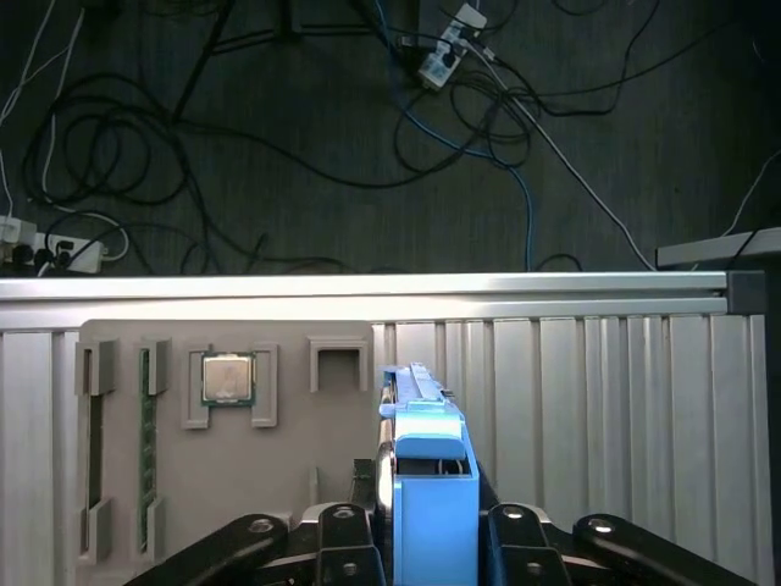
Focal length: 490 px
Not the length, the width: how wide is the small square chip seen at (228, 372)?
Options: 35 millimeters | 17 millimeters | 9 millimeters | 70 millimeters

35 millimeters

